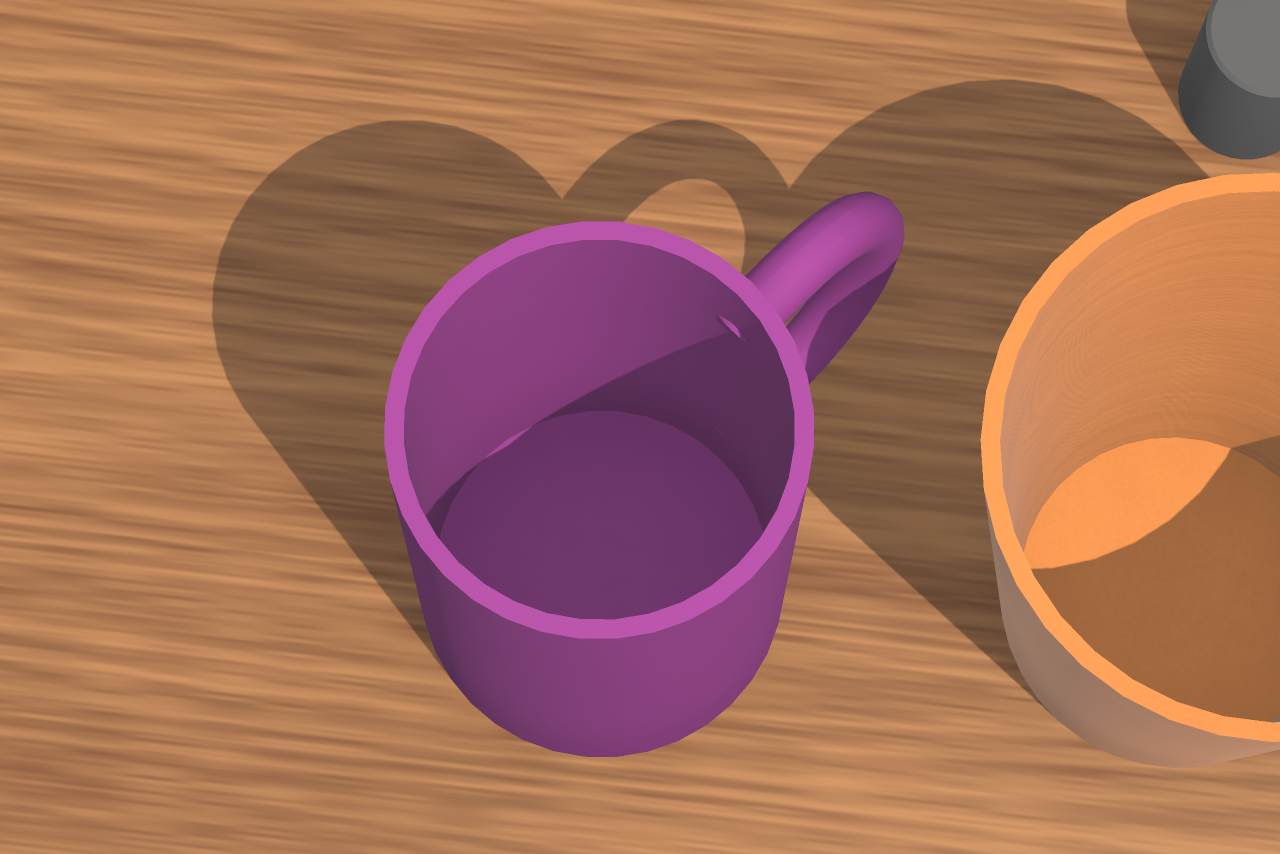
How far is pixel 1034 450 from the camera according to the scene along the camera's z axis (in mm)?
681

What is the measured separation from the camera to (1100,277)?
0.635m

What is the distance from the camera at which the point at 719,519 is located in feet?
2.366

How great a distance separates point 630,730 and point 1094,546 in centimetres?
9.5

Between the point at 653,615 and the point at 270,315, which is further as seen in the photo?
the point at 270,315

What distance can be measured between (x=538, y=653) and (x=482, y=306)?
0.056 meters

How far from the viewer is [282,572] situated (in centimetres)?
72.3

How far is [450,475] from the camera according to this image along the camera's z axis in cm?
70.4

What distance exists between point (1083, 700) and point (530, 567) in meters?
0.116

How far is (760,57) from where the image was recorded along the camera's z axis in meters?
0.746

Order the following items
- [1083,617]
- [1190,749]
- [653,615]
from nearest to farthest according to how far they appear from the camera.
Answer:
[653,615]
[1190,749]
[1083,617]

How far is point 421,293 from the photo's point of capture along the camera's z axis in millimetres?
735

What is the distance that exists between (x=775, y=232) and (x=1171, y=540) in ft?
0.303

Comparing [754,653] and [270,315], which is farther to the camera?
[270,315]

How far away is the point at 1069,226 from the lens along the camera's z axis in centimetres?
73.9

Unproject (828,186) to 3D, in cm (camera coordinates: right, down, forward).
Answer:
(3.5, -4.5, 74.0)

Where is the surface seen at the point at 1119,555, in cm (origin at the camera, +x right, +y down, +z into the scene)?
(8.7, 2.3, 72.0)

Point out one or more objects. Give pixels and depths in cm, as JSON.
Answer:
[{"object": "mug", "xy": [619, 465], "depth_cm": 72.3}]
